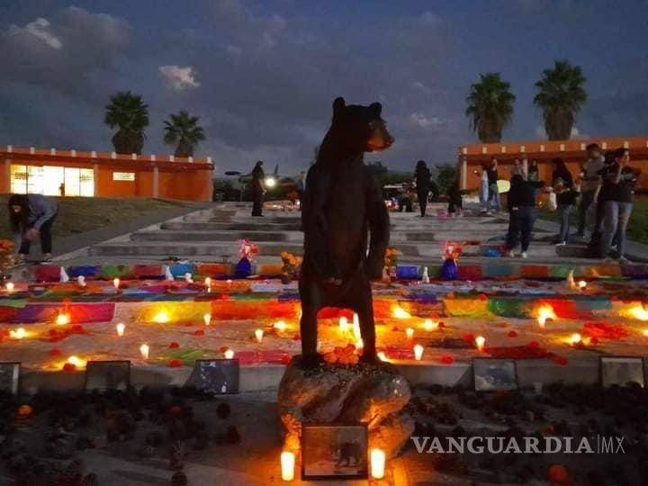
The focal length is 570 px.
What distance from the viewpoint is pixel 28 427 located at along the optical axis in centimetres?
398

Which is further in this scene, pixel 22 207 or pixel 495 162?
pixel 495 162

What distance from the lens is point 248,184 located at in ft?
137

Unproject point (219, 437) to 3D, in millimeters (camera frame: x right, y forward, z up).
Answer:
(-700, 3783, -1300)

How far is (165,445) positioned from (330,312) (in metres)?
3.27

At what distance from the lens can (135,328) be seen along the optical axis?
657 centimetres

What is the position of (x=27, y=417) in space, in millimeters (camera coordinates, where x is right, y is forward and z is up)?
(-2140, 4090, -1257)

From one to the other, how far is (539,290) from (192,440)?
627 cm

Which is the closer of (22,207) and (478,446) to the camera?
(478,446)

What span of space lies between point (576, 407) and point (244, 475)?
2.54 meters

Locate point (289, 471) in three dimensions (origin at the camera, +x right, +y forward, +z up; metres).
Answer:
(-0.20, 3.31, -1.33)

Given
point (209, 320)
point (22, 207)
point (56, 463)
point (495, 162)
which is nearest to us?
point (56, 463)

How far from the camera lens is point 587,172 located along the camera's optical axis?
11.7 metres

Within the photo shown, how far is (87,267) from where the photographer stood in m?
9.77

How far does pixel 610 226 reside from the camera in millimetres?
10672

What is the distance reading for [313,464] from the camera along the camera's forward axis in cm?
334

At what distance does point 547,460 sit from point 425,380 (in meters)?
1.27

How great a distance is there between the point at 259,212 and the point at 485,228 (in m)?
7.17

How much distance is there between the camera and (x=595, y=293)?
26.6 feet

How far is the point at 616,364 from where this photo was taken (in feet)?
14.9

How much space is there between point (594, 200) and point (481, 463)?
982 centimetres

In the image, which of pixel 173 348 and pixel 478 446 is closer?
pixel 478 446

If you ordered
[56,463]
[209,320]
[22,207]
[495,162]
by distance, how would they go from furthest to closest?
[495,162] → [22,207] → [209,320] → [56,463]
